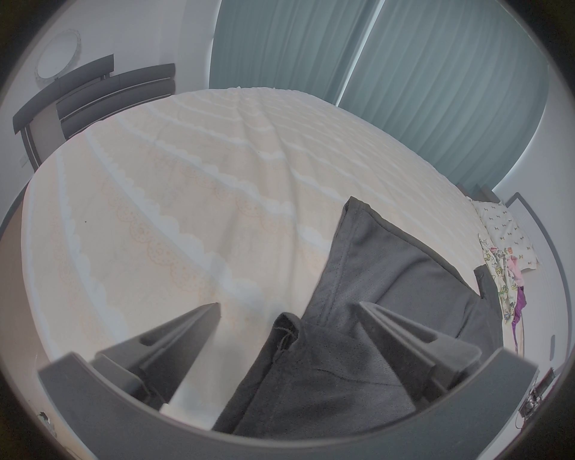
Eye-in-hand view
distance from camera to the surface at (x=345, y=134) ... 40 cm.
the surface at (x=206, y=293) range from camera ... 9 cm.
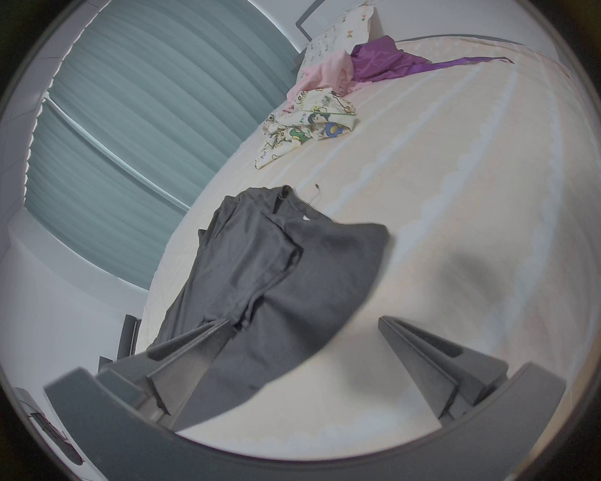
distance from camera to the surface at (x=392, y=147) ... 15 cm.
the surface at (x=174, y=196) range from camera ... 132 cm.
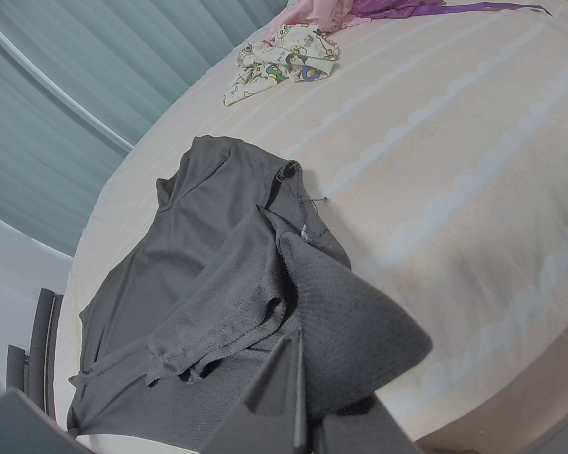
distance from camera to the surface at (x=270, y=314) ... 13 cm.
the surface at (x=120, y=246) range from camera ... 41 cm.
